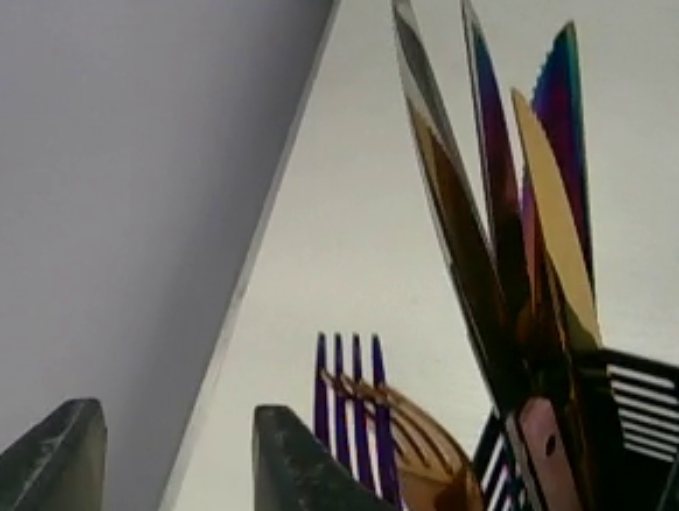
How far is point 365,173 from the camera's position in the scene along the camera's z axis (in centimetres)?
45.6

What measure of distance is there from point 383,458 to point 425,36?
0.320 m

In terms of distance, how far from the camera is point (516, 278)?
0.718ft

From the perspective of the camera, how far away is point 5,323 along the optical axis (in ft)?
1.208

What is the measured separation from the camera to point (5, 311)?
36.8 cm

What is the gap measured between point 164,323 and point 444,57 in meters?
0.193

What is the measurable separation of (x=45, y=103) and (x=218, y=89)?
0.409ft

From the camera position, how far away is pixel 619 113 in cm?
41.9

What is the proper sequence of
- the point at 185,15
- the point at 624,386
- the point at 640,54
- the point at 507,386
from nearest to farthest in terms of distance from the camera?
the point at 507,386 → the point at 624,386 → the point at 640,54 → the point at 185,15

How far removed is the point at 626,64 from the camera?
0.429 metres

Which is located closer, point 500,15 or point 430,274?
point 430,274

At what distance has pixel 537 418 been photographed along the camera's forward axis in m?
0.239

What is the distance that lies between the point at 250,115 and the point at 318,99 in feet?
0.145

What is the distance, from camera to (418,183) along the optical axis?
0.441 m

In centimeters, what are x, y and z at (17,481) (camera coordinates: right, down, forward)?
(-3.7, 2.6, 10.1)

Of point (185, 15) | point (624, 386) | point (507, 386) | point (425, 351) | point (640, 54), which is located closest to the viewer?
point (507, 386)

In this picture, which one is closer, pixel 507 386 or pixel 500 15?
pixel 507 386

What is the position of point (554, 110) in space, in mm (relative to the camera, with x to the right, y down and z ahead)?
(46, -31, 211)

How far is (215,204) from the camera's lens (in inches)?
19.32

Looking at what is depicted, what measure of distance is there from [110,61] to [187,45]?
5.8cm

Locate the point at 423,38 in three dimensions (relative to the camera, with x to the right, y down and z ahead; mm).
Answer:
(41, -109, 481)

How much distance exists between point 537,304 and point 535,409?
2.9 centimetres

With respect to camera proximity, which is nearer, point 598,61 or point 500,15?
point 598,61
